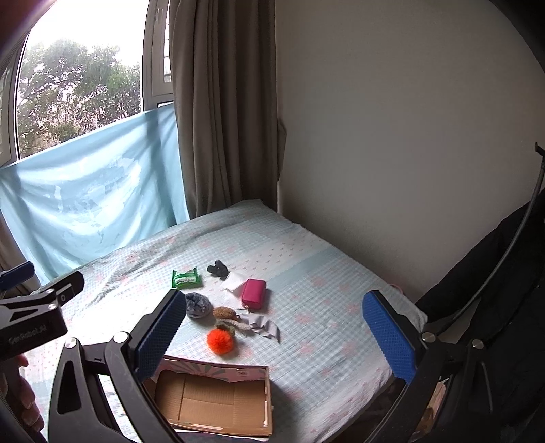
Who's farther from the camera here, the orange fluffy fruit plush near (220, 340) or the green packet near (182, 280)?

The green packet.

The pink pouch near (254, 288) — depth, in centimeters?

64.4 centimeters.

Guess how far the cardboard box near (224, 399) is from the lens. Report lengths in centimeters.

37.6 centimeters.

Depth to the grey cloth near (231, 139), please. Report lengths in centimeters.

99.9 centimeters.

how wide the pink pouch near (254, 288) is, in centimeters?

6.8 centimeters.

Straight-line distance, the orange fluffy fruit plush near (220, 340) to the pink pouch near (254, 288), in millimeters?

209 millimeters.

